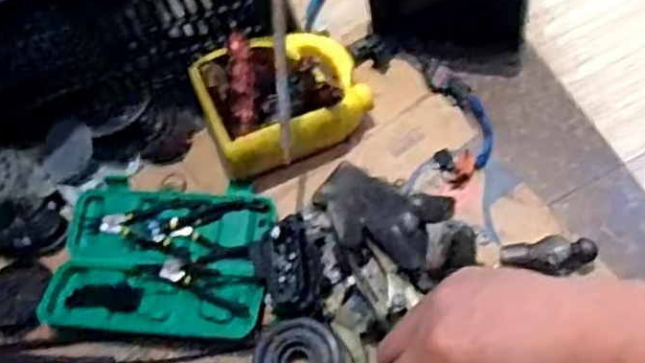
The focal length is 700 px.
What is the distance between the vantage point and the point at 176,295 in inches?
37.36

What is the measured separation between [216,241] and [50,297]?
0.754ft

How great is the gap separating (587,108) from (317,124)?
1.320 ft

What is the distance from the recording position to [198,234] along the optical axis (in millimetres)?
995

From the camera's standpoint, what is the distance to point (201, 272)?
3.140 feet

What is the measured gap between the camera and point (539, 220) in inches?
37.20

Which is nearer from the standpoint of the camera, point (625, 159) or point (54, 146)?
point (625, 159)

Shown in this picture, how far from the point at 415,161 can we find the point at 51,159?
537mm

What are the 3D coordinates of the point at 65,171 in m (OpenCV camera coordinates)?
(-0.377, -0.012, 1.078)

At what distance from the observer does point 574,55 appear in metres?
1.035

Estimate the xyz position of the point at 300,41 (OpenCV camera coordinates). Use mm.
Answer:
(-30, -200, 1028)

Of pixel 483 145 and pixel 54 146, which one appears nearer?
pixel 483 145

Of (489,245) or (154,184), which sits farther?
(154,184)

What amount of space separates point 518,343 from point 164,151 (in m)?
0.838

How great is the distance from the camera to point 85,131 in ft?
3.555

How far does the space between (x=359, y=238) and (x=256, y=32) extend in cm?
33.3

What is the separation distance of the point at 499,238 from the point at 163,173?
0.495 metres

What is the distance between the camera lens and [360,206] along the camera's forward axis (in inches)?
36.81

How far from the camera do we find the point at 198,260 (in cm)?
96.0

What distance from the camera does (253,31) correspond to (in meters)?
1.015

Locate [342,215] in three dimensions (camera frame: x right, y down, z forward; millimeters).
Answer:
(28, 45, 924)
